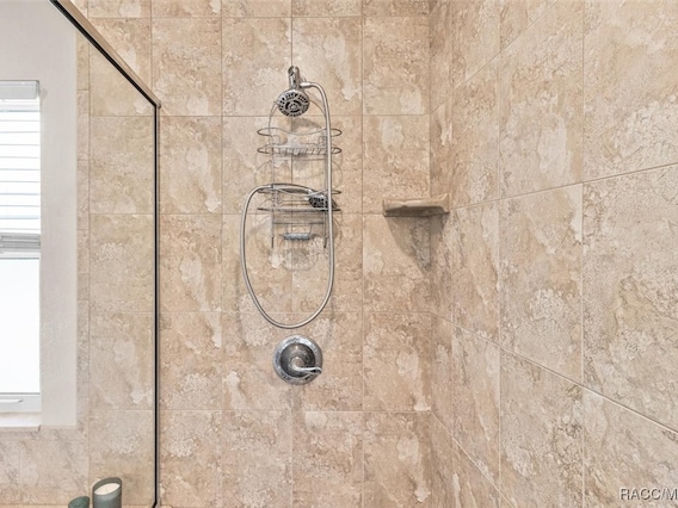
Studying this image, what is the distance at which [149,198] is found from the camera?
148cm

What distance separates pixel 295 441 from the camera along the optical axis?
1550 mm

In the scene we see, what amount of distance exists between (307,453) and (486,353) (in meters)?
0.82

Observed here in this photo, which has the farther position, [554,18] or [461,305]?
[461,305]

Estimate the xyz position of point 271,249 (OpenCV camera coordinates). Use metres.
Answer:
(-0.25, -0.02, 1.55)

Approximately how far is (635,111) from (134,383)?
4.84ft

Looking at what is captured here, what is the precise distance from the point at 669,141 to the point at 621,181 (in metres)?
0.09

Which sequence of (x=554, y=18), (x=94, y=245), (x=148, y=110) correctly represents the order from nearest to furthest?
(x=554, y=18) → (x=94, y=245) → (x=148, y=110)

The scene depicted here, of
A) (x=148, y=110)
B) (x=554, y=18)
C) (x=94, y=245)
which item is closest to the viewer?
(x=554, y=18)

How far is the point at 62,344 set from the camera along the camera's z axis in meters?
0.99

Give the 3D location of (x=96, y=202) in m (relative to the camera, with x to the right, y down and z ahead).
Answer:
(-0.67, -0.14, 1.14)

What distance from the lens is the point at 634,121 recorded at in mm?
631

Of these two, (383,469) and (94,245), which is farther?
(383,469)

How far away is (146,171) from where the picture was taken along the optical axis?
1.44 meters

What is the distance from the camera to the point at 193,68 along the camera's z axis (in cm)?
155

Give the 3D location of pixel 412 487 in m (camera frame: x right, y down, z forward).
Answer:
(0.27, 0.86, 1.57)

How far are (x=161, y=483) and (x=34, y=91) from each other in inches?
53.4

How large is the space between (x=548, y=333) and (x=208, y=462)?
1.29 metres

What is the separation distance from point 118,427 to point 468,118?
1.41m

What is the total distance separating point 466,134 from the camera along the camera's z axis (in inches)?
49.5

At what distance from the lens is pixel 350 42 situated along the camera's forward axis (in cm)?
156

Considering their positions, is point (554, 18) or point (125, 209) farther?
point (125, 209)

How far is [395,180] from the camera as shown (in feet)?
5.19
